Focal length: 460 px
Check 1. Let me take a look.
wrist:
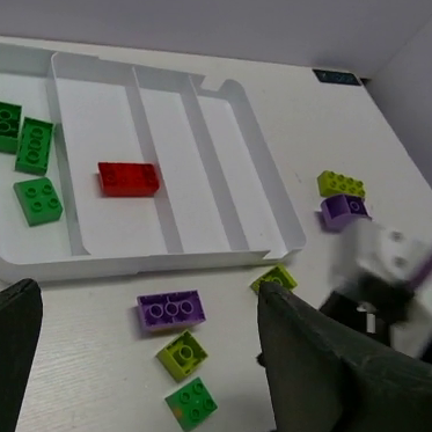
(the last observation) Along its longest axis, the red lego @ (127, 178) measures 2.6 in.
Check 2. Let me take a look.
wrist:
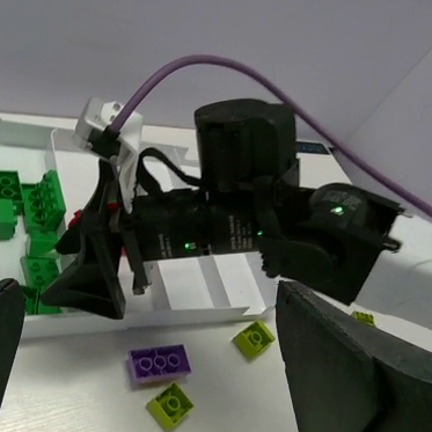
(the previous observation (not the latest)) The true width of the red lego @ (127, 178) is 1.5 in.
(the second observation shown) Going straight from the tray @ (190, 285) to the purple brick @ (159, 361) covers 4.8 in.
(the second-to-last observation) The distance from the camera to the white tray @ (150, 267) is 17.7 in.
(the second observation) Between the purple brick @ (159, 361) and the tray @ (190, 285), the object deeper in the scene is the tray.
